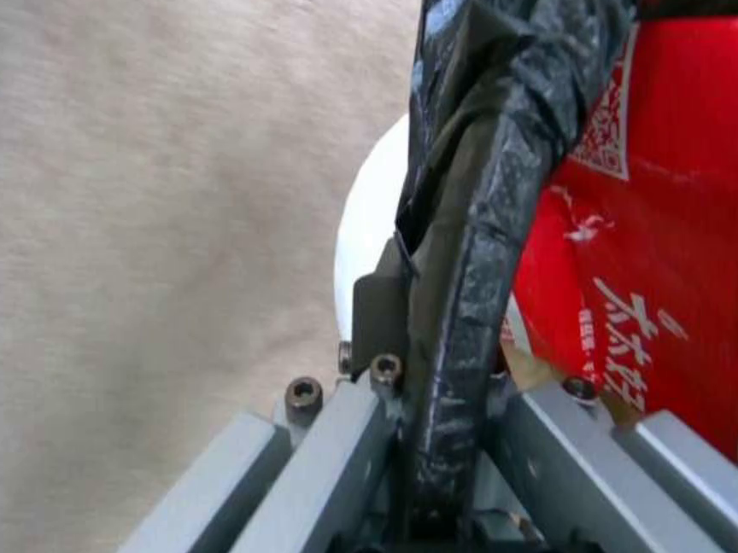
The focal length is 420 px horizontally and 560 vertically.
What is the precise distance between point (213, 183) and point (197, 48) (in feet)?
0.29

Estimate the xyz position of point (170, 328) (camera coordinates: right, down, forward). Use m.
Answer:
(-0.162, 0.032, 0.341)

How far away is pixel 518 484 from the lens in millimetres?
89

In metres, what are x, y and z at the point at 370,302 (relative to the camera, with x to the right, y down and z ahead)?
(0.000, 0.005, 0.114)

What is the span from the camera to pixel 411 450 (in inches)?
3.20

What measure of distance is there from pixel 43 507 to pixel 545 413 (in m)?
0.36

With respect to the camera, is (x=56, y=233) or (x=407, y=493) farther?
(x=56, y=233)

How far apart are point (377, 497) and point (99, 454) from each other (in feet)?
1.03

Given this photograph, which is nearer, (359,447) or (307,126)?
(359,447)

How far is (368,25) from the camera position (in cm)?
43.5

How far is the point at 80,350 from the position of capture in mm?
312

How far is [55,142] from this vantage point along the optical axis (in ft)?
1.01

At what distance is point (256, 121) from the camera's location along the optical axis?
378 millimetres

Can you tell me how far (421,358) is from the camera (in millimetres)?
81

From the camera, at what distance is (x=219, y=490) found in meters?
0.07

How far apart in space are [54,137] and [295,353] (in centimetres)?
22.8

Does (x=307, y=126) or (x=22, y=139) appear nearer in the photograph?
(x=22, y=139)
